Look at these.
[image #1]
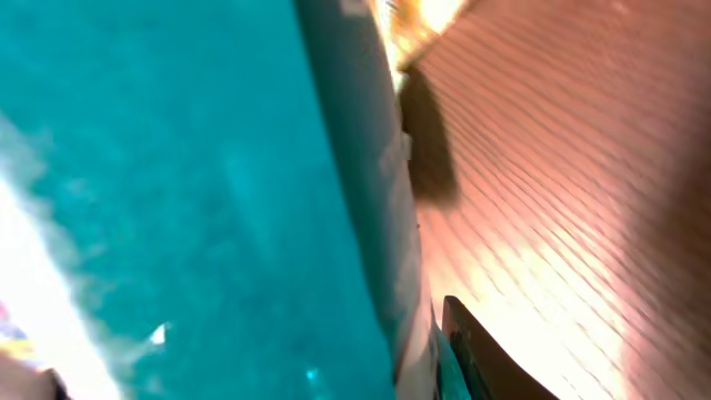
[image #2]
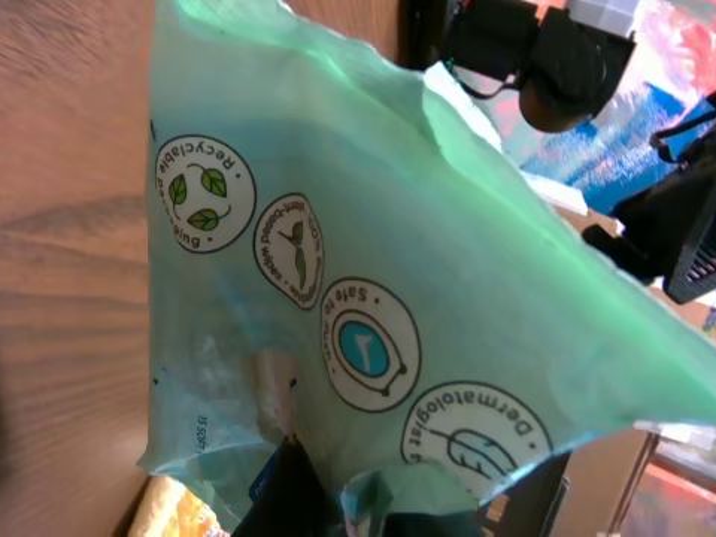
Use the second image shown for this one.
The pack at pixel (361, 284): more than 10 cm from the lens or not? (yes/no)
no

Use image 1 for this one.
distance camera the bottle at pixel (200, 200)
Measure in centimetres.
4.8 cm

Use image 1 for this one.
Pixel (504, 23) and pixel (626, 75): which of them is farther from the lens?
pixel (504, 23)

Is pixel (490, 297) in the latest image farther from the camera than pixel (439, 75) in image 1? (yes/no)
no

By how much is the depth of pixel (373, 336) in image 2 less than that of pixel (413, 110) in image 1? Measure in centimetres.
12.0 cm

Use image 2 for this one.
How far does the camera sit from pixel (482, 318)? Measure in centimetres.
6.7 cm

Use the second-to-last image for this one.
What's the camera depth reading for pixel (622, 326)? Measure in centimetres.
11.5 cm

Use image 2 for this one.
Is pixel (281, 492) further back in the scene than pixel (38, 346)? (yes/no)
no

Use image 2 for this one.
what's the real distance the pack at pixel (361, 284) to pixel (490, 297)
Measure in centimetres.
1.9 cm

